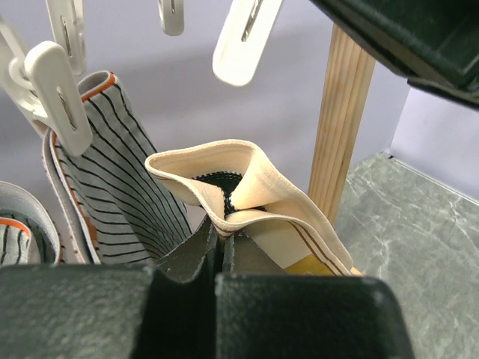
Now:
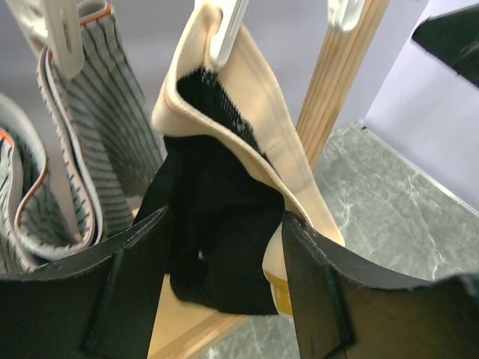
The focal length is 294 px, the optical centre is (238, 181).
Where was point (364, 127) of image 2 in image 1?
[390, 156]
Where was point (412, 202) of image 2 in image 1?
[459, 231]
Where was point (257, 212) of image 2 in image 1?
moved
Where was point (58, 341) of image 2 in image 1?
on the gripper
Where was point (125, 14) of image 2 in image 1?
[134, 84]
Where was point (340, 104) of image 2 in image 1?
[353, 138]
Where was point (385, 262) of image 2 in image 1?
[440, 304]
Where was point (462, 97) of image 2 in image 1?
out of view
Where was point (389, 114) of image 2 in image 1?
[416, 140]
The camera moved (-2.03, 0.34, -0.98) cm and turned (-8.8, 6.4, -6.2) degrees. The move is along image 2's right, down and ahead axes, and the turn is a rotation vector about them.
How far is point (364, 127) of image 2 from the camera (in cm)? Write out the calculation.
In image 1: (390, 156)
Lens distortion: small
Without the rotation = (390, 156) rotated by (8.8, -6.4, 6.2) degrees = (357, 127)
Parallax in x = 357 - 364 = -7 px, too small to triangulate
Estimated depth ≈ 82.9 cm
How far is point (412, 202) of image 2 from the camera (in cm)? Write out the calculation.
In image 1: (459, 231)
Lens distortion: small
Without the rotation = (459, 231) rotated by (8.8, -6.4, 6.2) degrees = (404, 203)
Parallax in x = 404 - 412 = -8 px, too small to triangulate
Estimated depth ≈ 64.9 cm
